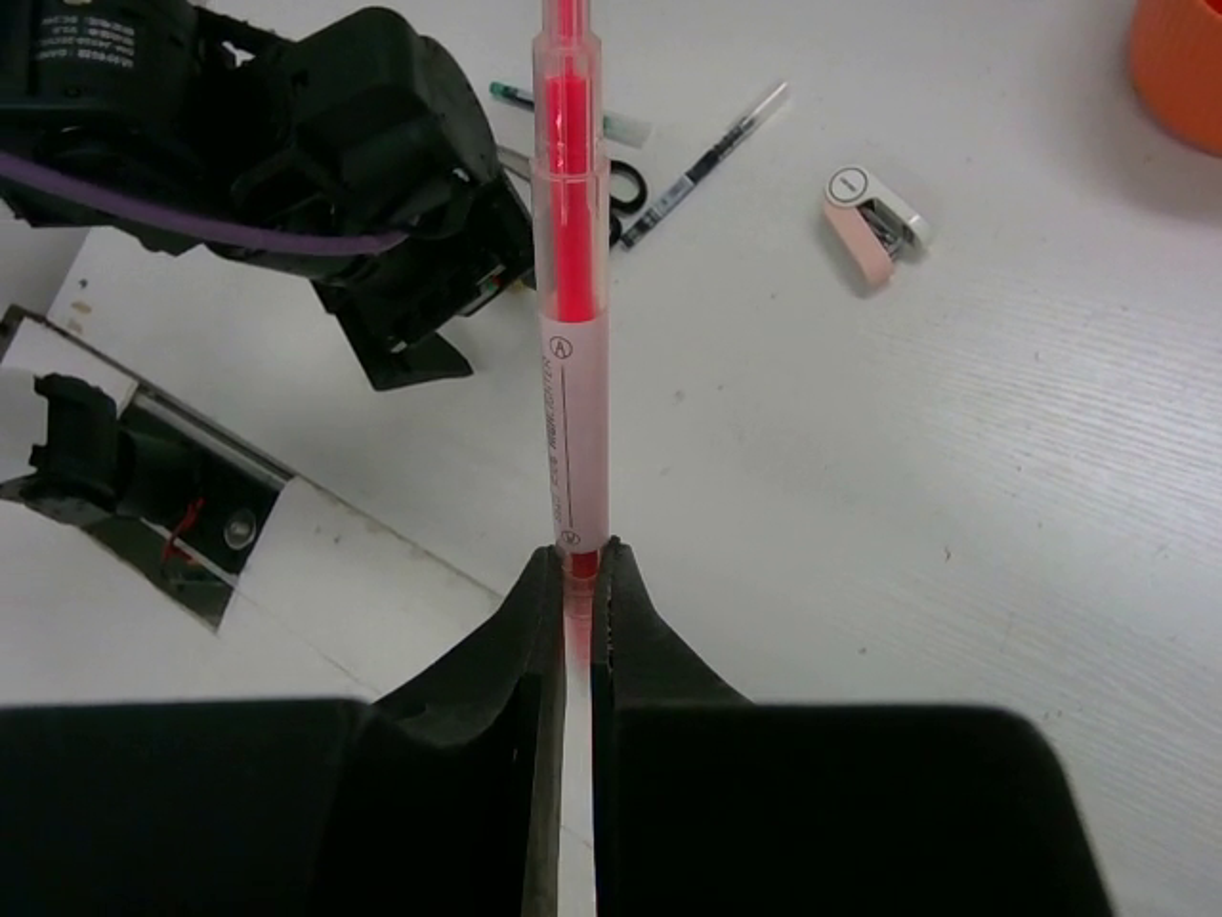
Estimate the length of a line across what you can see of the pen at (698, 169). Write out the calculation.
True size ≈ 14.4 cm
Edges: (622, 244), (787, 85)
Size in the image = √((787 − 622)² + (244 − 85)²) = 229 px
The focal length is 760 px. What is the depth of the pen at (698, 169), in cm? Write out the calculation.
Distance = focal length × true size / size in the image = 760 × 14.4 / 229 = 47.8 cm
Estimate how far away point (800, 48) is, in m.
0.478
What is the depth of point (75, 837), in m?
0.030
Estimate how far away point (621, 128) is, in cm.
51.5
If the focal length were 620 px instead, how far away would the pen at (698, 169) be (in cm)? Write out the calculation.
Distance = focal length × true size / size in the image = 620 × 14.4 / 229 = 39.0 cm
